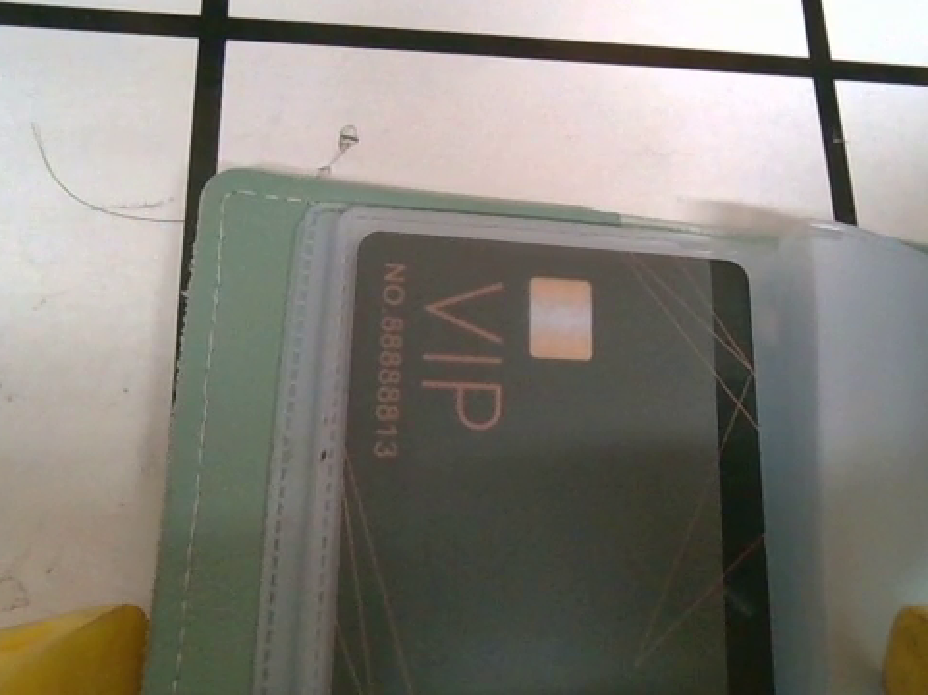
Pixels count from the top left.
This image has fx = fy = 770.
need to line up on the dark credit card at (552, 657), how much each way -> right: 0.4 centimetres, down: 0.0 centimetres
Give me the depth of the dark credit card. -> 9.2 centimetres
